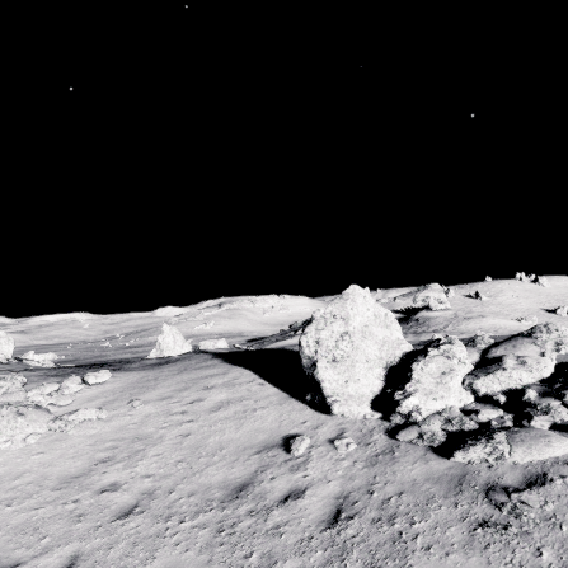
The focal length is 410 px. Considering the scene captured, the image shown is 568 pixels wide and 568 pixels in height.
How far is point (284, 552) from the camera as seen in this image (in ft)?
19.8

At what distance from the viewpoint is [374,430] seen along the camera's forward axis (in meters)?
9.20

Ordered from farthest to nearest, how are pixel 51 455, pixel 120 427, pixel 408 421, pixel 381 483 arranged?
pixel 120 427 > pixel 51 455 > pixel 408 421 > pixel 381 483

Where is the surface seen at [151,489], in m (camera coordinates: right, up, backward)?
(-2.81, -4.45, -8.31)

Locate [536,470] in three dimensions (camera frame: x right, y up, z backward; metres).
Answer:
(4.30, -3.21, -6.55)

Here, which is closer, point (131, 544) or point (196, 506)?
point (131, 544)

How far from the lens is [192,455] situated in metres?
9.44

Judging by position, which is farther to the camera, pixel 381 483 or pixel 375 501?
pixel 381 483

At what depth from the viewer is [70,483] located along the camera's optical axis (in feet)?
29.1

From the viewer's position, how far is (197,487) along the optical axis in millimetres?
8150

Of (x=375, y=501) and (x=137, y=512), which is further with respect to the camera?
(x=137, y=512)

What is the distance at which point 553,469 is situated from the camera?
6487 millimetres

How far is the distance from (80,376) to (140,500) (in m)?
9.75

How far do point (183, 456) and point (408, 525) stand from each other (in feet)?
18.3

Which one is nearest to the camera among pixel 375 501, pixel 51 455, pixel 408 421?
pixel 375 501

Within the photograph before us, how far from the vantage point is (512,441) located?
7.26m

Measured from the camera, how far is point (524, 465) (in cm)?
675

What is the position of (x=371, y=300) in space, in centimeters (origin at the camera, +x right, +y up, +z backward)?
(266, -60, -1222)

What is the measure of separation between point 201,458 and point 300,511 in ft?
10.6

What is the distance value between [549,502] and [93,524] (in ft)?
26.1

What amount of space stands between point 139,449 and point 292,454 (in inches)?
162

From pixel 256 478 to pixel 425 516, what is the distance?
3489 millimetres

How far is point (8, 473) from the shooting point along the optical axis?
9.55 m
